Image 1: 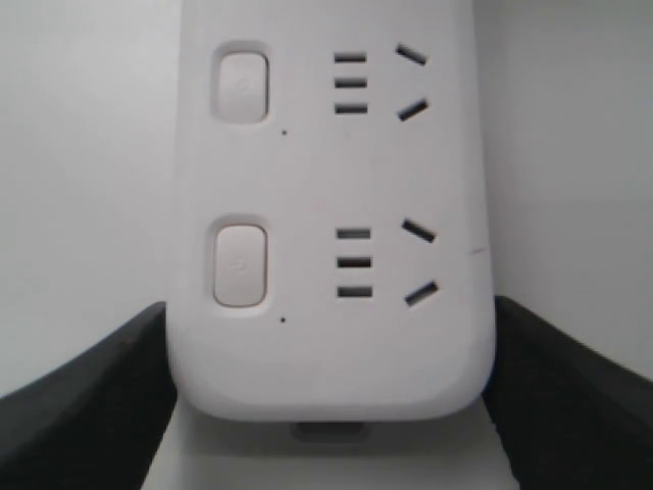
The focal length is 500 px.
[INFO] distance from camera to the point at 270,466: 12.7 centimetres
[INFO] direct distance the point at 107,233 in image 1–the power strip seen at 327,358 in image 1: 7.4 centimetres
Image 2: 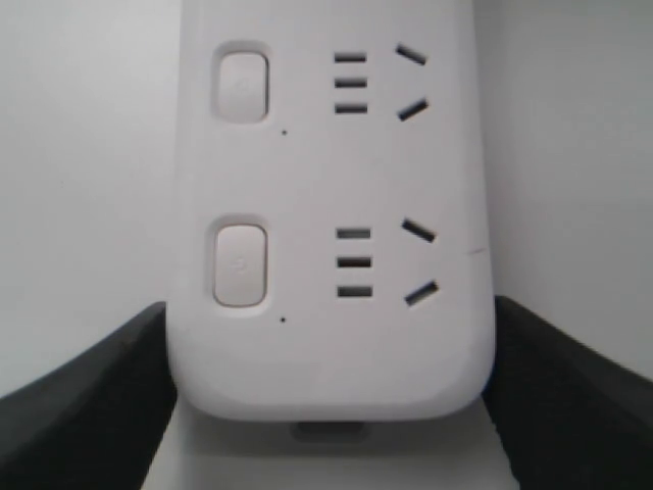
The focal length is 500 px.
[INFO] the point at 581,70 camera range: 15.1 centimetres
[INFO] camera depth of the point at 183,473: 12.7 centimetres
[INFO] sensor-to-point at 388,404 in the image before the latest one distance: 10.2 centimetres
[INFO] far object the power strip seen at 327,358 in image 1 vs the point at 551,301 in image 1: the point at 551,301 in image 1
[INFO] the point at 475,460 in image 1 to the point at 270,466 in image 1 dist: 5.2 centimetres
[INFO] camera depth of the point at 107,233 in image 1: 13.9 centimetres
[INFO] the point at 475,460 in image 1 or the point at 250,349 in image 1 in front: the point at 250,349 in image 1
